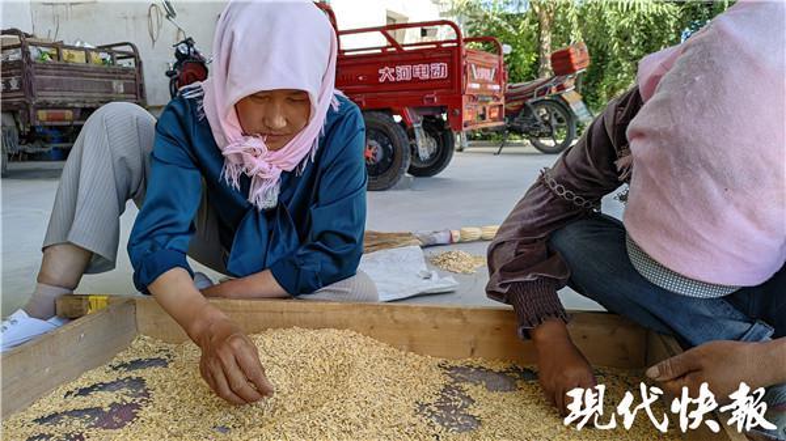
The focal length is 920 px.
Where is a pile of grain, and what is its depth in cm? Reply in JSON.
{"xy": [457, 262], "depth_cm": 308.7}
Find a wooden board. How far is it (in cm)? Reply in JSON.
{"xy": [419, 330], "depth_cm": 189.5}
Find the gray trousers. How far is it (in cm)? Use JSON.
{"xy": [122, 181], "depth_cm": 211.8}
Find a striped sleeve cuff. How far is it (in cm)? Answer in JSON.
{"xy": [535, 304], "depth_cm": 179.5}
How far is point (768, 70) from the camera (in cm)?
138.2
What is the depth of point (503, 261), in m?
1.874
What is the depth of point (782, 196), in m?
1.409
